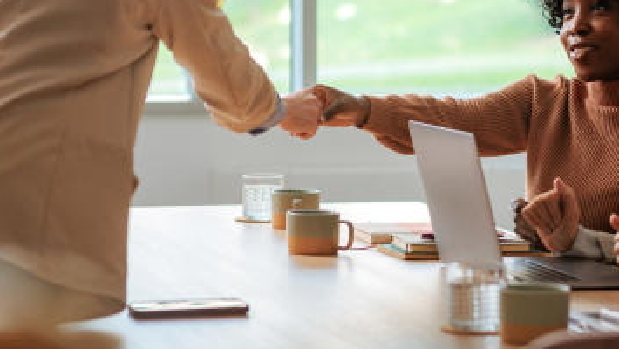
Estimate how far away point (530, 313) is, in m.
1.84
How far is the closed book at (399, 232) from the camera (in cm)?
291.6
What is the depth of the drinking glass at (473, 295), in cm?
192.4
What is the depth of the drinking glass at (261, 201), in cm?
320.1
